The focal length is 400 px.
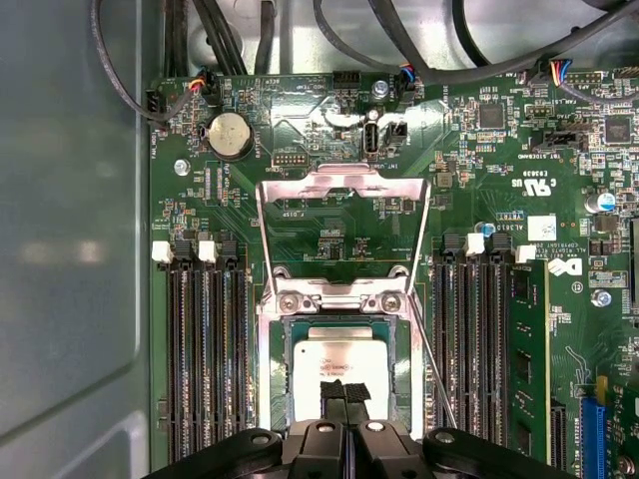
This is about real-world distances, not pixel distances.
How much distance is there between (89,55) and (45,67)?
0.091ft

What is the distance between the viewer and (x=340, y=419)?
0.397 ft

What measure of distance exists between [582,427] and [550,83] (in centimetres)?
16.1

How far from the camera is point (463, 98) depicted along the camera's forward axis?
0.607ft

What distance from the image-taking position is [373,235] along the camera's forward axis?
0.185 m

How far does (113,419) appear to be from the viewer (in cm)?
16.1

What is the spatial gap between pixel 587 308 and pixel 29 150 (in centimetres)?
22.8

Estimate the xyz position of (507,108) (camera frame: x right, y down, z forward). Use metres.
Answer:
(0.089, -0.064, 0.184)

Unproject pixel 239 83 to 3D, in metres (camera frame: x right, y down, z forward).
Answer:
(-0.039, -0.078, 0.189)

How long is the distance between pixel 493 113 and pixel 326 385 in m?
0.144

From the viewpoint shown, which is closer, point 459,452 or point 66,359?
point 459,452

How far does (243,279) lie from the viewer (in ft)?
0.604

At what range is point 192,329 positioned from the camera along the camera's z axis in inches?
7.26

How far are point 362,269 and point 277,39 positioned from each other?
128 mm

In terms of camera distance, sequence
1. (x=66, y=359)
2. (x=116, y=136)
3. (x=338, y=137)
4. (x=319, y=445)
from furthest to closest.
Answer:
(x=338, y=137) → (x=116, y=136) → (x=66, y=359) → (x=319, y=445)

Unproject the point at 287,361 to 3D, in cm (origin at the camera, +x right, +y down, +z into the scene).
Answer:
(-1.5, 5.4, 18.3)

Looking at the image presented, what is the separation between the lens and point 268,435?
10.4cm

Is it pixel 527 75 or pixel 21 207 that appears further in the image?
pixel 527 75

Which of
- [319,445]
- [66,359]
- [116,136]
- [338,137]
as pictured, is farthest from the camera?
[338,137]

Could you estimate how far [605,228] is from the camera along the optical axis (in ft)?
0.582

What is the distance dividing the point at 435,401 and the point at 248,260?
0.357 feet

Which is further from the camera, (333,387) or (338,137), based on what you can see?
(338,137)

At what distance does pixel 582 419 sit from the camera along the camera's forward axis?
0.180 metres
